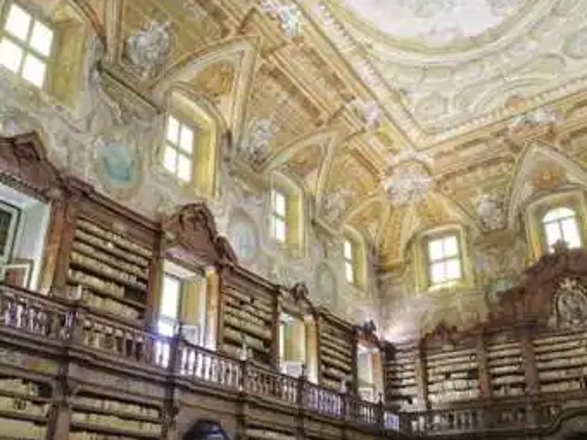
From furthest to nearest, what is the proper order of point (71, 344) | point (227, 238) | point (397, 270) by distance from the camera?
point (397, 270)
point (227, 238)
point (71, 344)

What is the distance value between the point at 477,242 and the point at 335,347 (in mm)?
5253

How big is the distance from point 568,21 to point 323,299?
25.4ft

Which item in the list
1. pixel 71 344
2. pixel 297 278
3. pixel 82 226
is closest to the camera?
pixel 71 344

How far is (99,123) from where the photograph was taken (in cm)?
920

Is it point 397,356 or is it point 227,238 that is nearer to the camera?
point 227,238

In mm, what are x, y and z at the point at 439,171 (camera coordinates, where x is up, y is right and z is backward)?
(1241, 3889, -15992)

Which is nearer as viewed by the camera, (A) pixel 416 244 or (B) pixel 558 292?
(B) pixel 558 292

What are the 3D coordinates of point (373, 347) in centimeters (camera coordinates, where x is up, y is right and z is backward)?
(-337, 202, -1475)

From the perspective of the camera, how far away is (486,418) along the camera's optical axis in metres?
12.7

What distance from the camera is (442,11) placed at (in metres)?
12.2

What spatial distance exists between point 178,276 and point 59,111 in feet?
11.1

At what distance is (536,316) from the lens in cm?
1354

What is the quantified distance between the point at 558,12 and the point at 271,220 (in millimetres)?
7088

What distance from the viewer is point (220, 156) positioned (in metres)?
11.7

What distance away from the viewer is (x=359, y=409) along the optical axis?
12.2 metres

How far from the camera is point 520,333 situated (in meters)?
13.6

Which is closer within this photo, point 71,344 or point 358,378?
point 71,344

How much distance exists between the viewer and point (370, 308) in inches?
616

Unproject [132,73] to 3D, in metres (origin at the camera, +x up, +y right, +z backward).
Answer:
(2.55, -2.89, -10.05)

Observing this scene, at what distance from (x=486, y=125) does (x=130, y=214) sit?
9.66m

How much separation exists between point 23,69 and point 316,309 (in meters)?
7.70

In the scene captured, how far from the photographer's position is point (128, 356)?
742cm
